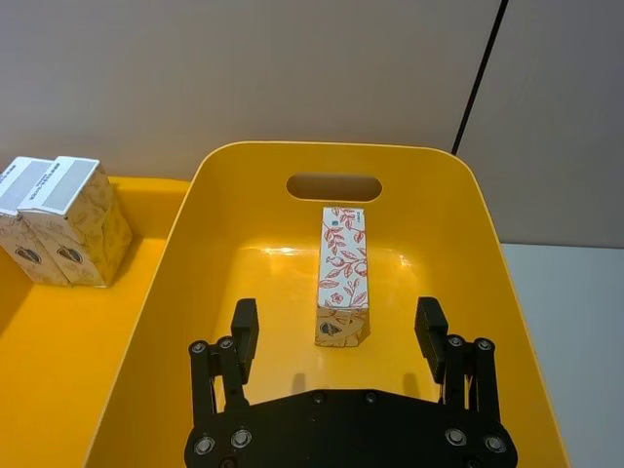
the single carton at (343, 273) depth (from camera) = 284 millimetres
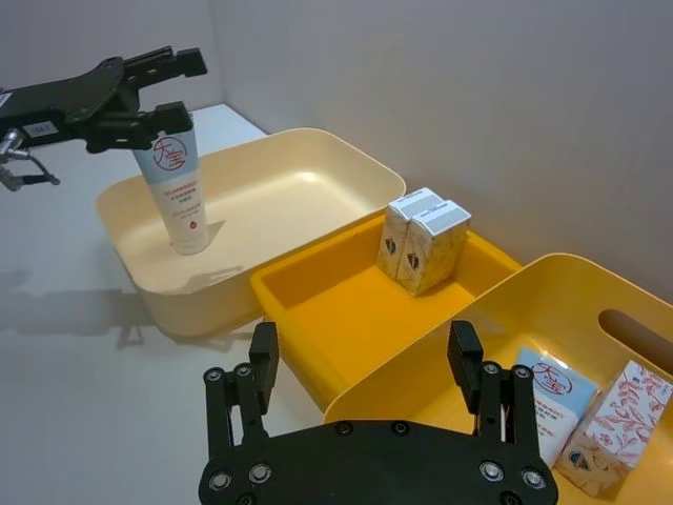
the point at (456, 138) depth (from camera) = 454 millimetres
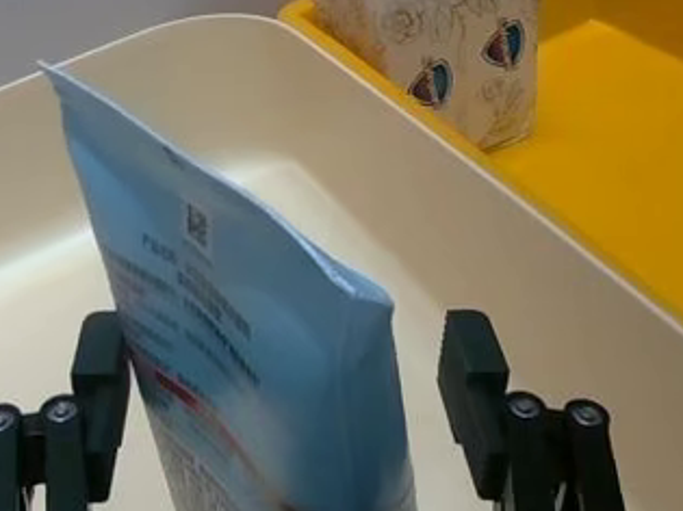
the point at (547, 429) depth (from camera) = 161 millimetres
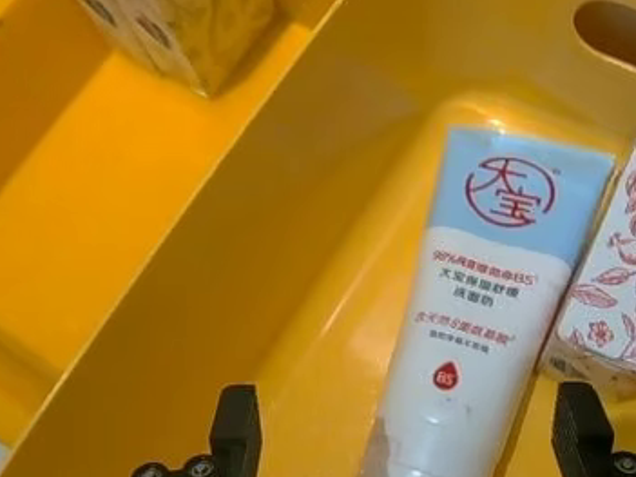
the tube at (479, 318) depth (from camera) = 268 millimetres
